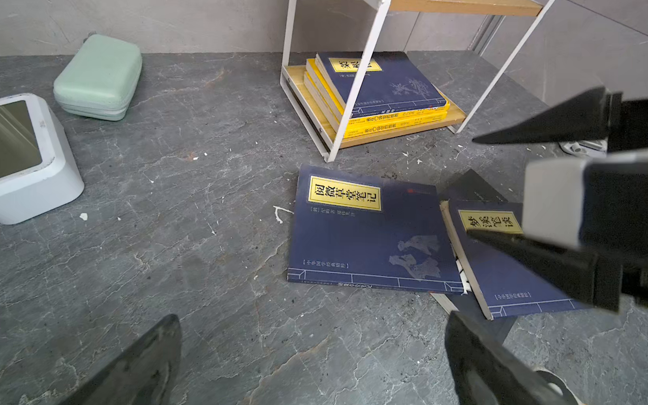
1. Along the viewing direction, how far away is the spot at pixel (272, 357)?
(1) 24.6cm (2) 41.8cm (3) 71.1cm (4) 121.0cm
1
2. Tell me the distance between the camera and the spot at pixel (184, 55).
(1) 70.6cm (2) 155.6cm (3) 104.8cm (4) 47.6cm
4
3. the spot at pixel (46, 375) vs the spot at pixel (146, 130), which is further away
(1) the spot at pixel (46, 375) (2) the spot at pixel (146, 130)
2
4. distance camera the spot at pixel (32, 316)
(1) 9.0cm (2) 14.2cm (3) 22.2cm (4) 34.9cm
3
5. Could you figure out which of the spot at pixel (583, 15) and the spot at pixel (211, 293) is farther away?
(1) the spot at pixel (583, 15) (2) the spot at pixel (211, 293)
1
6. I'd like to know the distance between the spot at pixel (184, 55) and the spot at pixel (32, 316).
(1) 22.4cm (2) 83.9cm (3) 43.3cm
3
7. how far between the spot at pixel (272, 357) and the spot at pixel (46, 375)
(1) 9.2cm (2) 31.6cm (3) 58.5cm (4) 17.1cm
4
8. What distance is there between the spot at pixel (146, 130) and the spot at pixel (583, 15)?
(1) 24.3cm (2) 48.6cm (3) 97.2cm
3
